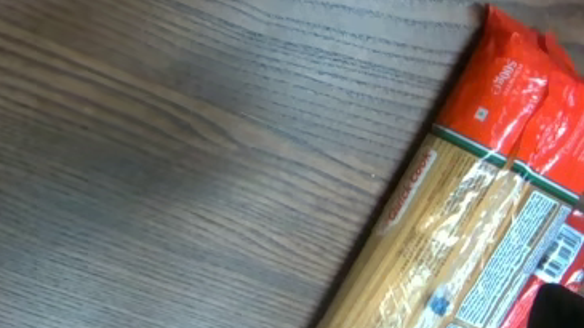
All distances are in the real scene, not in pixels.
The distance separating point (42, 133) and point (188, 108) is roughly 7.3cm.
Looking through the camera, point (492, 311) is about 27.9cm away.
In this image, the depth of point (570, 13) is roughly 28.3cm.
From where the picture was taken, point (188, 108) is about 25.6cm away.
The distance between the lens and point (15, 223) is 25.4cm.
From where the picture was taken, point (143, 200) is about 26.3cm away.
